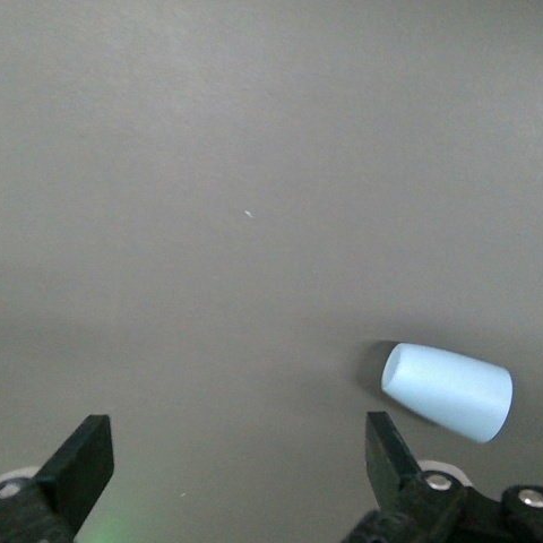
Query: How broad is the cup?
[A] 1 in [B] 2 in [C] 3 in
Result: C
